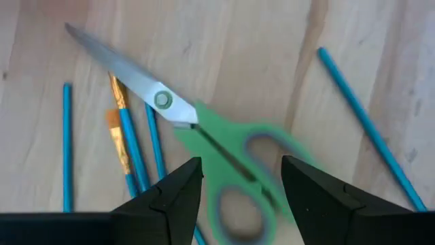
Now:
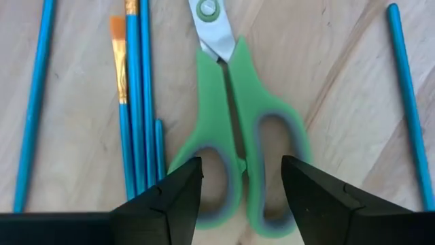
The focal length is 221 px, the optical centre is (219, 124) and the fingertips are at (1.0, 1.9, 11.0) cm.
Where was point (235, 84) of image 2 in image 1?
[211, 134]
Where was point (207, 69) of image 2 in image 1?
[186, 136]
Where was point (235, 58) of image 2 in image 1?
[201, 117]
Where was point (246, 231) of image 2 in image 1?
out of view
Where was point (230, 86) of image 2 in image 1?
[210, 138]
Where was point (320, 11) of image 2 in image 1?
[264, 70]
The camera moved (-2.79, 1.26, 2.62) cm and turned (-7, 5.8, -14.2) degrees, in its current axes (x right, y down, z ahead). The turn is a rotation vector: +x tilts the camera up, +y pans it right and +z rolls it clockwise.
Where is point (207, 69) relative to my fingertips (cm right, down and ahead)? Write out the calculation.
Same point in image 1: (186, 136)
Lens distortion: small
Corrected for the turn = (186, 136) rotated by (7, -5.8, 14.2) degrees = (164, 98)
Shift in x = 164 - 207 = -43 px
Pixels from centre = 164 - 219 = -55 px
Depth = (focal length · move right - pixels from centre · move ahead) / shift = (221 · (-2.79) - (-55) · 2.62) / (-43) = (-616.59 - (-144.1)) / (-43) = -472.49 / (-43) = 11.0 cm
Right of the camera = (x - centre x) · depth / focal length = (207 - 219) · 11.0 / 221 = -0.6 cm
Down from the camera = (y - centre y) · depth / focal length = (69 - 124) · 11.0 / 221 = -2.7 cm
From the fingertips = (right, down, depth) - fingertips = (-0.6, -2.7, 11.0) - (1.0, 1.9, 11.0) = (-1.6, -4.6, 0.0) cm
Is that point where the fingertips would close? no
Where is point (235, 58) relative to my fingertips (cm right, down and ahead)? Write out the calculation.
Same point in image 1: (201, 117)
Lens distortion: small
Corrected for the turn = (201, 117) rotated by (7, -5.8, 14.2) degrees = (184, 83)
Shift in x = 184 - 235 = -51 px
Pixels from centre = 184 - 219 = -35 px
Depth = (focal length · move right - pixels from centre · move ahead) / shift = (221 · (-2.79) - (-35) · 2.62) / (-51) = (-616.59 - (-91.7)) / (-51) = -524.89 / (-51) = 10.3 cm
Right of the camera = (x - centre x) · depth / focal length = (235 - 219) · 10.3 / 221 = 0.7 cm
Down from the camera = (y - centre y) · depth / focal length = (58 - 124) · 10.3 / 221 = -3.1 cm
From the fingertips = (right, down, depth) - fingertips = (0.7, -3.1, 10.3) - (1.0, 1.9, 11.0) = (-0.3, -5.0, -0.7) cm
Is that point where the fingertips would close? no
